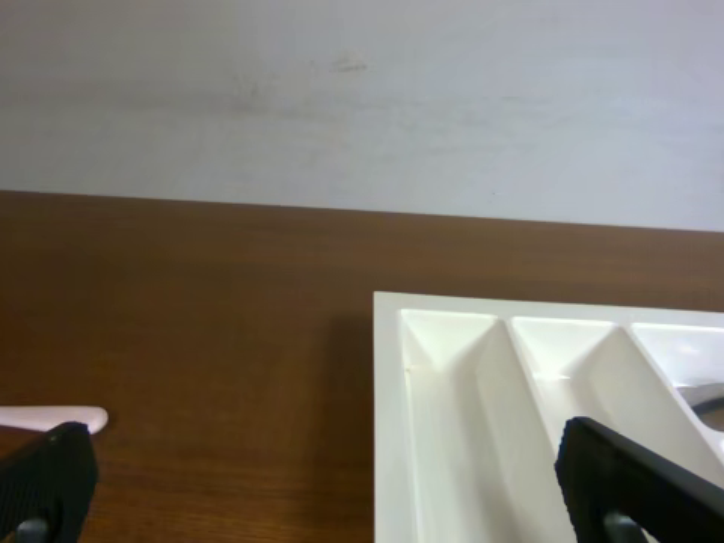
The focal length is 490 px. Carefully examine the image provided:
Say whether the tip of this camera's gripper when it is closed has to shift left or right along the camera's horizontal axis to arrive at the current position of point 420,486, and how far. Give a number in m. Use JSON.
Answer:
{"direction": "right", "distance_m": 0.040}

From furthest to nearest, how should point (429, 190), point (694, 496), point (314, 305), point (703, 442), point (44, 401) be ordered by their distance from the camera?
point (429, 190), point (314, 305), point (44, 401), point (703, 442), point (694, 496)

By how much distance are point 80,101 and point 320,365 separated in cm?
45.0

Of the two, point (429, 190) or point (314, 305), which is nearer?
point (314, 305)

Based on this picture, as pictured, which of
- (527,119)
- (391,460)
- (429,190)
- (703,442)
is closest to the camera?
(391,460)

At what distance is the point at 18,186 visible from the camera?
609 mm

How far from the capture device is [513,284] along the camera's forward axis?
1.592ft

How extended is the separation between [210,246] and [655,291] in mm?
450

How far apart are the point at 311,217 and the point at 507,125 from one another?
9.83 inches

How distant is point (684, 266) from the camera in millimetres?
538

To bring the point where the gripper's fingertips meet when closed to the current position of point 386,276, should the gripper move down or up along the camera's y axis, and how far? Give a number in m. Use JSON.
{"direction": "up", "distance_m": 0.029}

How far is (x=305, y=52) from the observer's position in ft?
1.747

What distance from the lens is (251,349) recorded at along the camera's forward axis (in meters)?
0.376

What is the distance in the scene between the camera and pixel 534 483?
0.269 m

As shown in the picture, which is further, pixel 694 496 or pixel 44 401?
pixel 44 401

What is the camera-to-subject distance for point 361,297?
447 millimetres

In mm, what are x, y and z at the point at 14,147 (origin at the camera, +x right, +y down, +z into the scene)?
(-438, -157, 585)

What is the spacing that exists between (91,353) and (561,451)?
359mm

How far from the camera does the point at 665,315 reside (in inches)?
14.14

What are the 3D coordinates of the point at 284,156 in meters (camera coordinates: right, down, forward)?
(-0.095, -0.139, 0.587)

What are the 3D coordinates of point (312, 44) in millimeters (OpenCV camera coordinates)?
(-54, -246, 528)

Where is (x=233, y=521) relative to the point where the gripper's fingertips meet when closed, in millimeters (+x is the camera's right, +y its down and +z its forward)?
(-62, 99, 160)

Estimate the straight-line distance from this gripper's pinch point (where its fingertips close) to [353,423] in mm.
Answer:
234

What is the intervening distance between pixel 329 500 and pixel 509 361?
14.5cm

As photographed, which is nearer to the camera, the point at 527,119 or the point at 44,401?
the point at 44,401

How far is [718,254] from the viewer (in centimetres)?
56.8

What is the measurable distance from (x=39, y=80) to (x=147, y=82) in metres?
0.130
